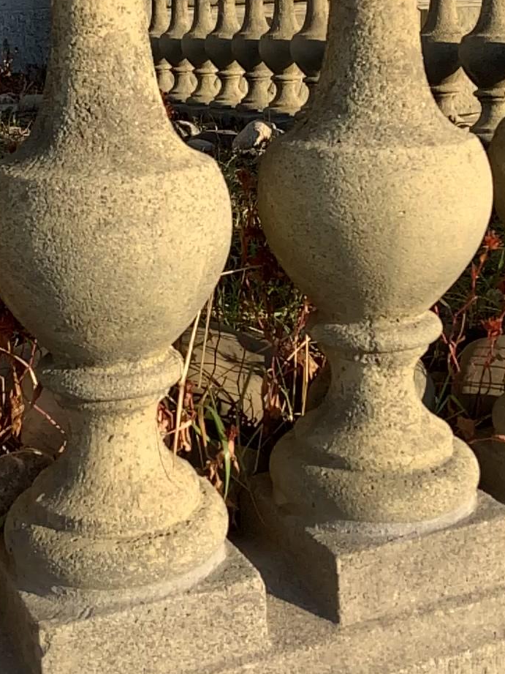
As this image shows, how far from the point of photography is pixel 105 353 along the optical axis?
90 cm

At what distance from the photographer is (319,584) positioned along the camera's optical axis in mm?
1065

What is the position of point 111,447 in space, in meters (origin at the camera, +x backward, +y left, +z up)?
(-0.95, 0.11, -0.09)

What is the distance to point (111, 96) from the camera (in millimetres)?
855

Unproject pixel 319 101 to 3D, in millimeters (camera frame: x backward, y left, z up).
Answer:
(-987, -58, 201)

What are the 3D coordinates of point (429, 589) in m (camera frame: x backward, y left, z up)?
(-1.05, -0.15, -0.21)

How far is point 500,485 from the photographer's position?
118cm

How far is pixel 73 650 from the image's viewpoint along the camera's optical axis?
912 millimetres

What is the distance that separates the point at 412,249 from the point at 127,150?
26 cm

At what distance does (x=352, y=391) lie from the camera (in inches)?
41.7

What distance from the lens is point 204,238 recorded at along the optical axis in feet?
2.89

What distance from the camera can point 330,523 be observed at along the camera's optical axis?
1039 mm

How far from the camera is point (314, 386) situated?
1.11 m
